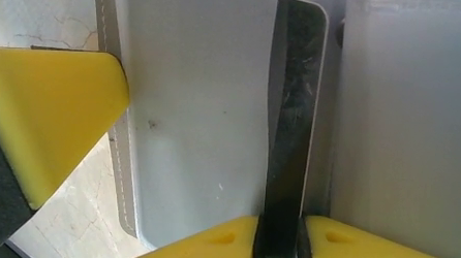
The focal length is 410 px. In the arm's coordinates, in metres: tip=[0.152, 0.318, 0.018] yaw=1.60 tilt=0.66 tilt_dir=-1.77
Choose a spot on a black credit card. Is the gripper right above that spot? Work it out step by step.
Black credit card: at (294, 124)
Spot straight below the gripper: (279, 236)
Gap right in the image ≈ 0.005 m
Gap up in the image ≈ 0.030 m
Image right, in the arm's axes = (cos(yaw), sin(yaw)) = (cos(1.60), sin(1.60)) = (-0.029, 1.000)
Image up, in the arm's axes = (-sin(yaw), cos(yaw)) = (-1.000, -0.029)
Move = gap right × image right + gap up × image up = 0.005 × (-0.029, 1.000) + 0.030 × (-1.000, -0.029) = (-0.030, 0.004) m
New position = tip + move = (0.152, 0.318) + (-0.030, 0.004) = (0.122, 0.322) m
Distance to move = √((-0.030)² + 0.004²) = 0.030 m
Lined up (within 0.02 m)? 0.030 ≥ 0.02, so no
